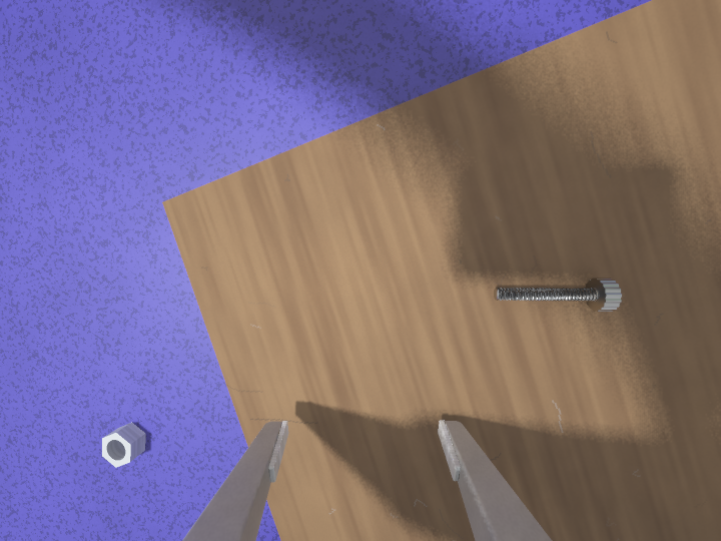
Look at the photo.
1. Give me the depth of the nut seen at (130, 441). Use cm.
13.9 cm
2. Give me the depth of the bolt seen at (594, 295). Use cm.
10.1 cm
3. Give me the depth of pixel (273, 286). Use cm.
12.6 cm
4. Give me the depth of pixel (34, 408). Use cm.
15.5 cm
5. Give me the depth of pixel (222, 235). Use cm.
12.8 cm
6. Give me the depth of pixel (291, 354). Use cm.
12.8 cm
7. Give the depth of pixel (200, 202) relative to the camera. Use cm.
12.8 cm
